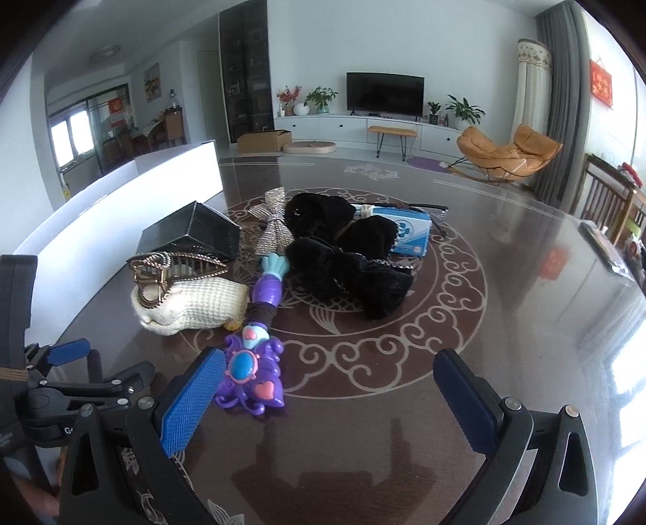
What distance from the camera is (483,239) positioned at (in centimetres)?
28.5

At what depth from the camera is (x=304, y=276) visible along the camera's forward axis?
185 mm

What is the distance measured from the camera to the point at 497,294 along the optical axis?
0.691 feet

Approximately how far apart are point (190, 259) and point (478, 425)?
208mm

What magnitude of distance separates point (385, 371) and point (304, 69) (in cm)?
338.9

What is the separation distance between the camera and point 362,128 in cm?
241.6

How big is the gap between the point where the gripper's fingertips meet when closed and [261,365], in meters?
0.050

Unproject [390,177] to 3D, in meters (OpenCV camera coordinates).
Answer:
(0.123, -0.194, 0.444)

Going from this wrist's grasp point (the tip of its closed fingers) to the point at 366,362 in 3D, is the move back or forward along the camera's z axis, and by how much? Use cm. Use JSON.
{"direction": "forward", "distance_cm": 3.9}

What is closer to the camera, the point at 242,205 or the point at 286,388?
the point at 286,388

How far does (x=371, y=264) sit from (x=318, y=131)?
2980 millimetres

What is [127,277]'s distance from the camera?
24.6cm

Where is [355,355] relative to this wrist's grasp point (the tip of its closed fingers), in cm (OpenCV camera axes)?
(2.0, 2.0, 4.3)

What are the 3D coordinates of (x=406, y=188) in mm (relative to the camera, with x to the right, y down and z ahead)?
(140, -158, 404)

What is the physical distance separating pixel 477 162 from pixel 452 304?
1899mm

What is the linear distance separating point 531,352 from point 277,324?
0.736ft

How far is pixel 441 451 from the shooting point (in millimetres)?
114

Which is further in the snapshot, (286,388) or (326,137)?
(326,137)

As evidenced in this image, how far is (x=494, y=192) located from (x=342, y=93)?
278.8cm

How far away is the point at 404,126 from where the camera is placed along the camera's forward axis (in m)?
2.235

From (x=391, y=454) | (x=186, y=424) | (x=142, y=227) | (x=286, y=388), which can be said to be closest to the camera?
(x=186, y=424)

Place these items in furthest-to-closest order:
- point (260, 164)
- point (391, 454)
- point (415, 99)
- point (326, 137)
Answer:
point (326, 137)
point (415, 99)
point (260, 164)
point (391, 454)

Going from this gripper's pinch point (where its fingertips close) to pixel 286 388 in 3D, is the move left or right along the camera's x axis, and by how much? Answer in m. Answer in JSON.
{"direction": "left", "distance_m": 0.028}

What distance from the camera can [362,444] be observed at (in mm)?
125

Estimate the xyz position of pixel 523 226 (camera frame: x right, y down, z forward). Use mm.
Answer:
(335, -88, 320)

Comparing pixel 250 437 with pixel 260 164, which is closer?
pixel 250 437

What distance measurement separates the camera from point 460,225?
12.18 inches
